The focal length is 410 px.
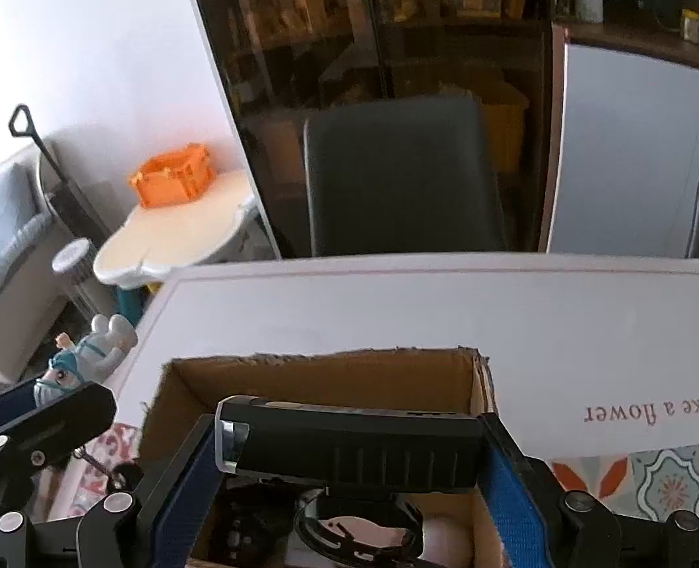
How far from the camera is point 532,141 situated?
39.83 inches

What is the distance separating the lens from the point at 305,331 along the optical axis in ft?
1.645

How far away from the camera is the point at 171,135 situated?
145.8 centimetres

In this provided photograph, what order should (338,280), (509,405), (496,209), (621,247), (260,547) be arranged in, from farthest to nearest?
(621,247) → (496,209) → (338,280) → (509,405) → (260,547)

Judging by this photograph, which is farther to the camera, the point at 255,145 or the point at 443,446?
the point at 255,145

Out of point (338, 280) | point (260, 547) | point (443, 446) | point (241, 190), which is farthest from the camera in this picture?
point (241, 190)

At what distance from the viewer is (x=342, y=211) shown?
845 millimetres

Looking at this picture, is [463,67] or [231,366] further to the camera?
[463,67]

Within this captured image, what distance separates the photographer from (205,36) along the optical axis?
859mm

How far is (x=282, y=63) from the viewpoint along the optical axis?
97.6 cm

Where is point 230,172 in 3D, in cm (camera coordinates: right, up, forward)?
(-46.4, 44.3, 151.7)

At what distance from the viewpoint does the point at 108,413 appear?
119mm

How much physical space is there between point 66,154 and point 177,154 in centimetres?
72.2

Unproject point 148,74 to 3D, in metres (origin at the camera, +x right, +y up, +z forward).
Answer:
(-0.766, 0.822, 1.287)

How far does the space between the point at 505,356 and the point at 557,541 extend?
0.384m

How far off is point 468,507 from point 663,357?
298 millimetres

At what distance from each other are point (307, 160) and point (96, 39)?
48.47 inches

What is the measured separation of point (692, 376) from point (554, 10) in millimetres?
815

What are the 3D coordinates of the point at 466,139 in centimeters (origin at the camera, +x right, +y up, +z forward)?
(23.2, 29.1, 75.4)

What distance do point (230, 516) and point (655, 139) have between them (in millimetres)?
1096

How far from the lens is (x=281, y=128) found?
1127 millimetres

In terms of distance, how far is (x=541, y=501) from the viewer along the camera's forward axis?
71mm
